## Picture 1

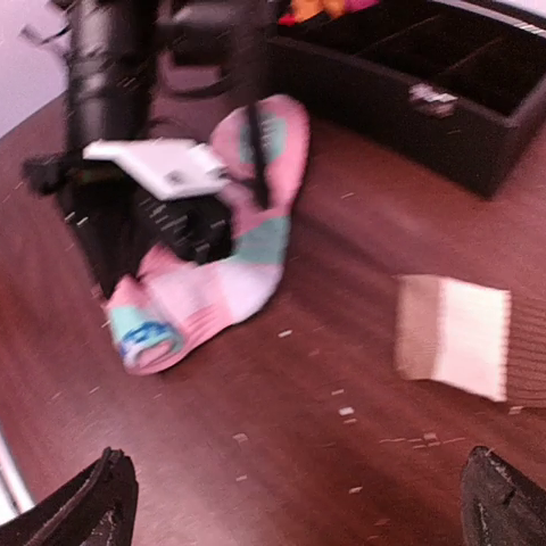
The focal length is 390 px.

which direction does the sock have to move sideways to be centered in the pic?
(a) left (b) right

a

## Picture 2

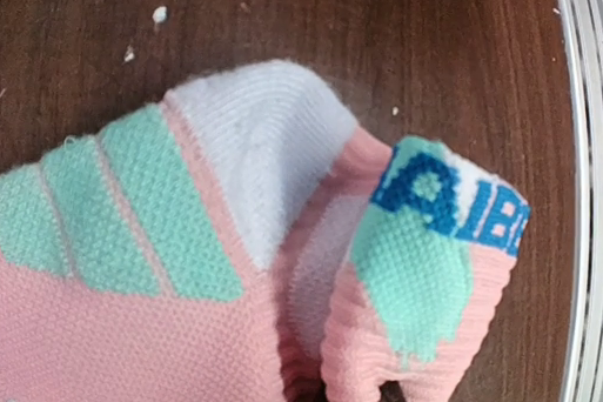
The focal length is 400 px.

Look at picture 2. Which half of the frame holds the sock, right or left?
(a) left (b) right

b

